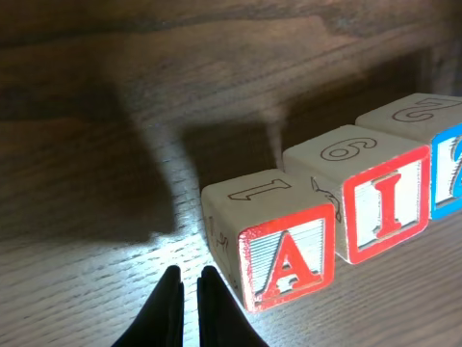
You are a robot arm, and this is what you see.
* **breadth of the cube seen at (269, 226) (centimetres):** 3.9
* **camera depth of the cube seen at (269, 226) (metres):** 0.081
